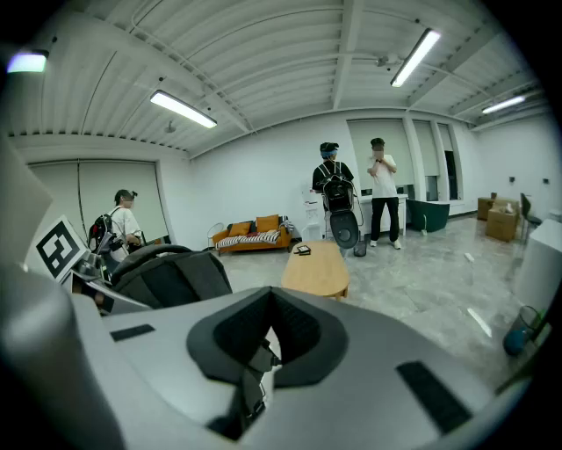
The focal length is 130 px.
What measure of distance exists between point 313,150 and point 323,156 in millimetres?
1145

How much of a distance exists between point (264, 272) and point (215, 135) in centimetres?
294.8

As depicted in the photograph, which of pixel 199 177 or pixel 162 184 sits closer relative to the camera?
pixel 162 184

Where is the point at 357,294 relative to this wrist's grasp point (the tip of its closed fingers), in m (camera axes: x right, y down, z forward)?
(0.757, 0.594, 0.937)

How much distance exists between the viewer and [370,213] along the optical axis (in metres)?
1.978

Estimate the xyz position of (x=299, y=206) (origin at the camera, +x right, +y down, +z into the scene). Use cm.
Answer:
(43.2, -39.4, 262.6)

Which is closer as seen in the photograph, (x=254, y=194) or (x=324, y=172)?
(x=324, y=172)

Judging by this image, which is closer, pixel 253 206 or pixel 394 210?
pixel 394 210

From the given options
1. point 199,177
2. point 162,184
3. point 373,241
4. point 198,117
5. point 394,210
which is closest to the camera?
point 198,117

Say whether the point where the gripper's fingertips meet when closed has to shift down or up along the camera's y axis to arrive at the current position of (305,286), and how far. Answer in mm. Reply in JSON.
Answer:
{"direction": "down", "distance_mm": 331}

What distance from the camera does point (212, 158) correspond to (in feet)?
9.216

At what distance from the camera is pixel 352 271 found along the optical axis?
4.638 feet

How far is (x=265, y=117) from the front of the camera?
87.77 inches

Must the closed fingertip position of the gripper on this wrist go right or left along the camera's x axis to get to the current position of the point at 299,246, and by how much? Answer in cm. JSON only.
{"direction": "right", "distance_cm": 24.6}

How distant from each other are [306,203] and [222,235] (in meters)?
1.904

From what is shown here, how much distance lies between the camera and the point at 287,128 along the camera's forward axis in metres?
2.333

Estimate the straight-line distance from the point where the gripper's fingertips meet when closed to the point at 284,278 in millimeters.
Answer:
883

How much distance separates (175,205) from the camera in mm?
2484

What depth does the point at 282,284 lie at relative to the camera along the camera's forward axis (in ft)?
2.829

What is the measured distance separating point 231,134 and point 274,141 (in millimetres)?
965

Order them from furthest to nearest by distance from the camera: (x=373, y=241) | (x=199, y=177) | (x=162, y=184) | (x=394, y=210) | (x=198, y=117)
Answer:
(x=199, y=177), (x=162, y=184), (x=373, y=241), (x=394, y=210), (x=198, y=117)

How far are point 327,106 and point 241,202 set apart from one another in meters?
2.667

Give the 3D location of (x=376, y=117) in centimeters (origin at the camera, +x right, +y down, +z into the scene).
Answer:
(204.1, -224.0, 189.2)

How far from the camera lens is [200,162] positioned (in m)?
2.886

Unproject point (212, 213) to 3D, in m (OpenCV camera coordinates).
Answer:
(-1.636, -0.313, 3.108)

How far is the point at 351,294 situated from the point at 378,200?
1.399 m

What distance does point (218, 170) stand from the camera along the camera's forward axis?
9.319ft
